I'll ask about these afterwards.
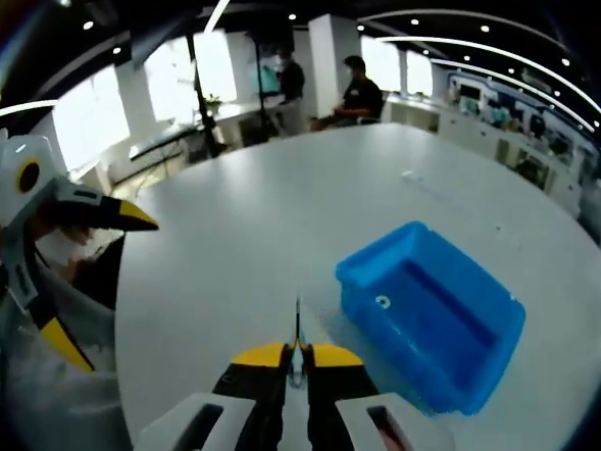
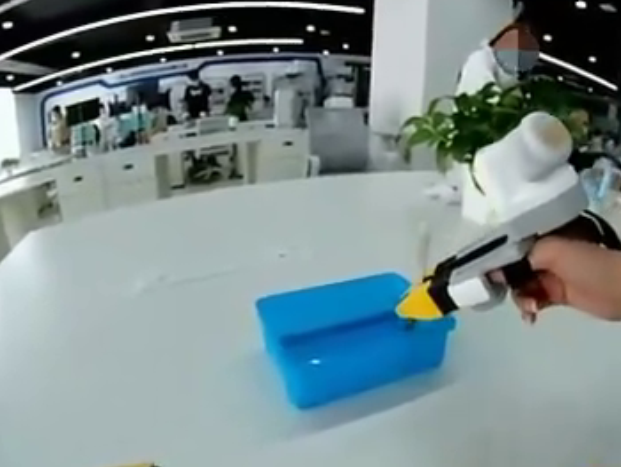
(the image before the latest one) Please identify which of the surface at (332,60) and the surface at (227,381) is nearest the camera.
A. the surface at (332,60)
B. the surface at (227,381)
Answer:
B
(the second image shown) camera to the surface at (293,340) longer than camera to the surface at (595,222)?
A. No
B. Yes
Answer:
B
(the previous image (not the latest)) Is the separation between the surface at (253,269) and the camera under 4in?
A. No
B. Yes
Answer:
A
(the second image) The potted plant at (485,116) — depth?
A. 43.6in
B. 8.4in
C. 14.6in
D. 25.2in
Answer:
D
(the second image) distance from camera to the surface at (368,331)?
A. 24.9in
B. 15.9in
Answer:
B
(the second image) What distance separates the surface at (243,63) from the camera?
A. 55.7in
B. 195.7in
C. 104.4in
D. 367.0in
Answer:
B
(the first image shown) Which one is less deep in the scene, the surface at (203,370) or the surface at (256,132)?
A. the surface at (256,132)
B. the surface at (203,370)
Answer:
B
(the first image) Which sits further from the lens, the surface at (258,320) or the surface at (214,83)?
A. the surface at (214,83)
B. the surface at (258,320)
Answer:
A
